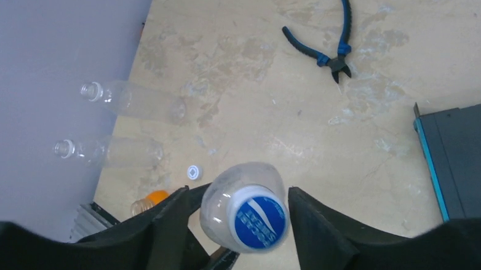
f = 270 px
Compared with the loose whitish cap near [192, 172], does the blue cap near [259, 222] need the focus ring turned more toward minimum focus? yes
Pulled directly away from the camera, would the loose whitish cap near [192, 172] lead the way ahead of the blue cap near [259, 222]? yes
